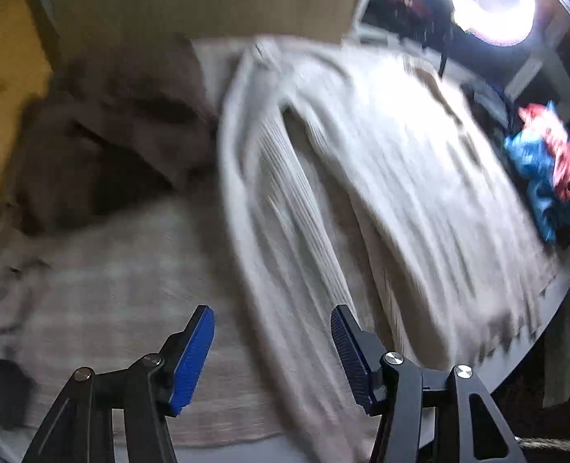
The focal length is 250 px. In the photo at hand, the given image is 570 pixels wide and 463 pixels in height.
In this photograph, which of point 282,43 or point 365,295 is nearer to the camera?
point 365,295

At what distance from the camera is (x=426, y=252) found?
246mm

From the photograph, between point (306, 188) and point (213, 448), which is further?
point (306, 188)

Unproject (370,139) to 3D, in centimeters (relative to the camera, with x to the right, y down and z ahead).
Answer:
(11.2, -12.1, 30.0)

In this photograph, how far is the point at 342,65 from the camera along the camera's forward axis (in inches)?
14.86

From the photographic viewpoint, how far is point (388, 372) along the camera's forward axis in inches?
2.65

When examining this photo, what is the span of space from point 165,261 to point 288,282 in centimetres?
10.7

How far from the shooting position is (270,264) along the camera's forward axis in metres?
0.213

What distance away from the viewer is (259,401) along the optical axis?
166mm

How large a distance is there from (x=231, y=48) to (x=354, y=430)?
21.41 inches

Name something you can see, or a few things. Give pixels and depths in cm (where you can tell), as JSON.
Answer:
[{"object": "table", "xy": [509, 356]}, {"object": "checked cloth", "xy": [121, 293], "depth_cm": 17.7}, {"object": "cream sweater", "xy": [358, 195], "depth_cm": 25.4}]

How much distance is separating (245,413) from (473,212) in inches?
14.95

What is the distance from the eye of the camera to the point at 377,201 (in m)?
0.259

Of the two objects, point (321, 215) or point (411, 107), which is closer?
point (321, 215)

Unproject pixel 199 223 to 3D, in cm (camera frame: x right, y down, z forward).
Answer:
(-7.5, -0.7, 21.5)

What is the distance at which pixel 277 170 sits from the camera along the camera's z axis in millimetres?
248

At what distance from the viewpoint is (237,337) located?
18.5cm

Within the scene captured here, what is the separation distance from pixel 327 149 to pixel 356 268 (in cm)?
13.8
